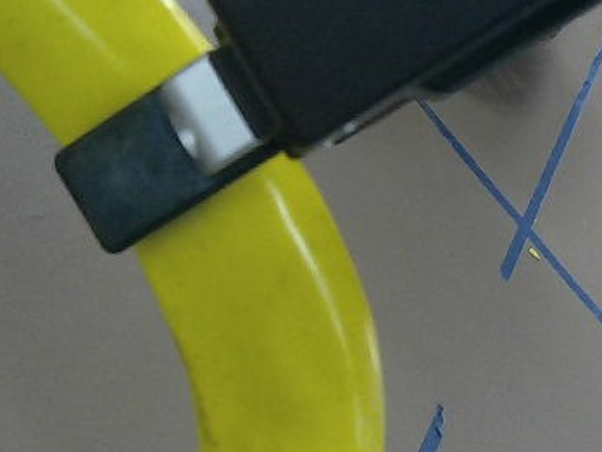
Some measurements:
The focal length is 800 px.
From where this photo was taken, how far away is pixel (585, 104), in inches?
Around 28.3 inches.
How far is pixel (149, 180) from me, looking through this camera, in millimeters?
Around 128 millimeters.
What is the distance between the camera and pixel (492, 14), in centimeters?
Around 9.8 centimeters.
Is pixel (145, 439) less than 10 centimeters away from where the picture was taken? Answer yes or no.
No.
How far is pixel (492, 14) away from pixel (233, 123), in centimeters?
Around 4.1 centimeters.
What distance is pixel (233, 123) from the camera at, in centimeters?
Around 11.9 centimeters.
